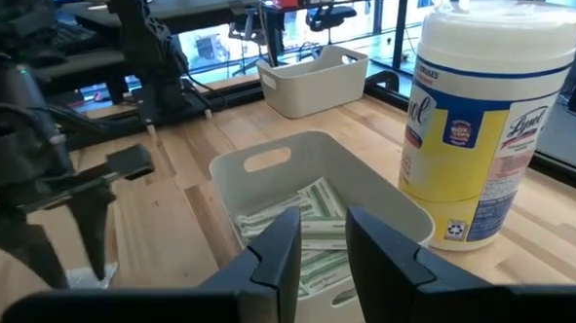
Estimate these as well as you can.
the white tub near (x=486, y=116) range from camera = 8.8 in
sensor-to-light grey tray near (x=369, y=179) distance = 12.0 in
depth reading for the surface at (x=19, y=102) = 10.1 in
the surface at (x=357, y=101) vs the surface at (x=224, y=273) closest = the surface at (x=224, y=273)
nearest to cam (the surface at (x=423, y=147)|the surface at (x=535, y=55)) = the surface at (x=535, y=55)
the surface at (x=352, y=166) distance from viewpoint = 13.0 in
the surface at (x=413, y=84) distance from viewpoint = 10.6 in
